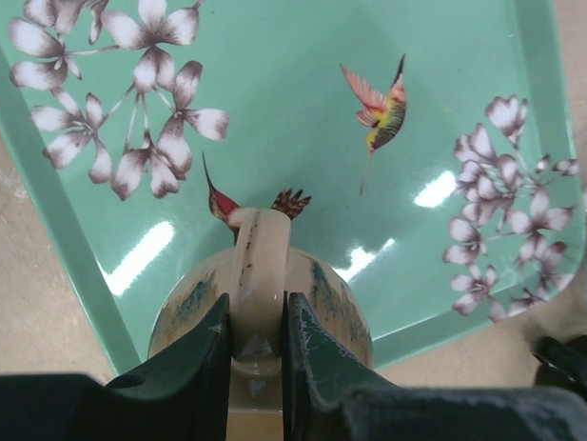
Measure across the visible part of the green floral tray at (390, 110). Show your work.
Actual size ≈ 32.4 cm
Opposite edges: (27, 186), (579, 186)
Size in the image = 579 − 27 = 552 px
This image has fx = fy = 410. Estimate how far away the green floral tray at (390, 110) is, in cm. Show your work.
Depth = focal length × actual size / size in the image = 410 × 32.4 / 552 = 24.1 cm
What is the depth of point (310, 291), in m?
0.16
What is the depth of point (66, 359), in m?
0.24
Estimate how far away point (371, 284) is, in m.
0.26
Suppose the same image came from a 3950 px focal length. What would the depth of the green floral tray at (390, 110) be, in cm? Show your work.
Depth = focal length × actual size / size in the image = 3950 × 32.4 / 552 = 231.8 cm
